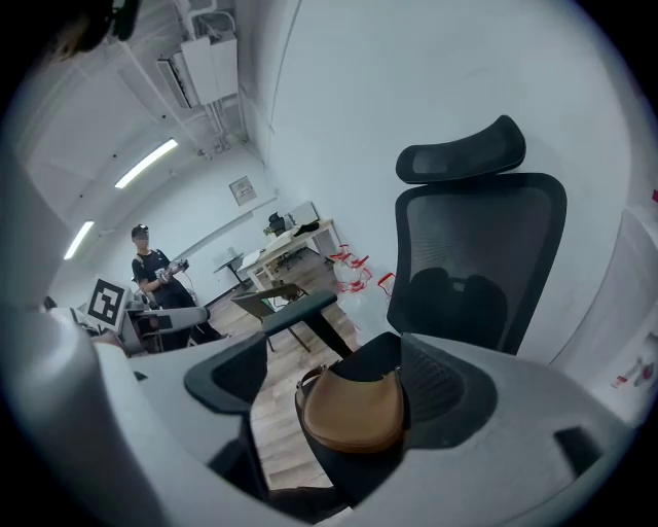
**Question:** Can you tell how far the spot at pixel (241, 173) is from the camera? Round it.
**Answer:** 10 ft

**Question:** How far off is the spot at pixel (321, 265) from the spot at pixel (281, 182)? Round it.
**Answer:** 5 ft

**Question:** Give the 3D distance separating the spot at pixel (241, 173) and the spot at pixel (324, 199). Round it.
**Answer:** 10 ft

**Question:** which is deeper the spot at pixel (291, 141) or the spot at pixel (400, 241)
**Answer:** the spot at pixel (291, 141)

**Question:** Check which of the spot at pixel (321, 265) and the spot at pixel (324, 199) is farther from the camera.
**Answer:** the spot at pixel (321, 265)

**Question:** Let me know the depth of the spot at pixel (281, 182). Round it.
**Answer:** 8 ft

**Question:** i need the depth for the spot at pixel (217, 207)
Round it.
**Answer:** 10 ft

